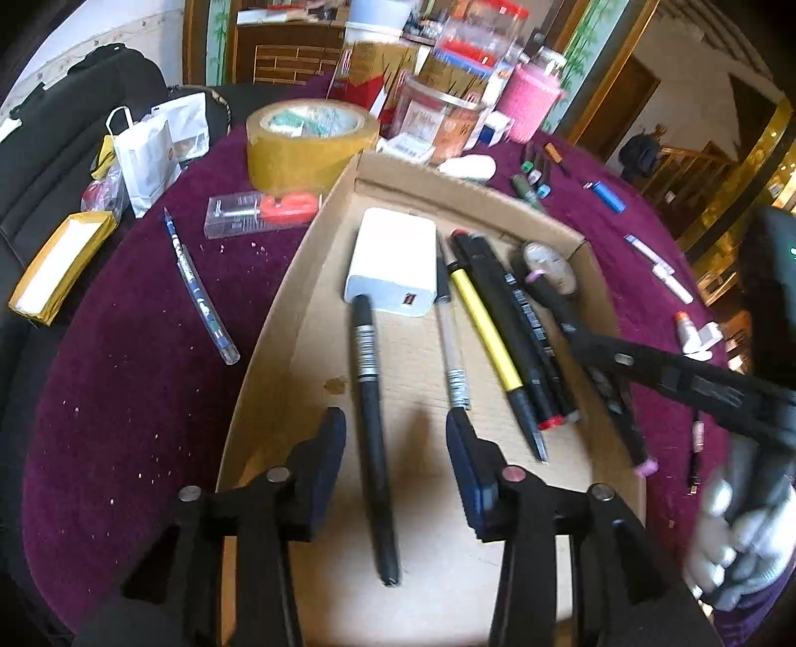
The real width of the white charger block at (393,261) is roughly 1.8 inches.
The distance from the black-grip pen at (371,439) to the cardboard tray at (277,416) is 1.8 inches.
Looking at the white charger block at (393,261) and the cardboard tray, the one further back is the white charger block.
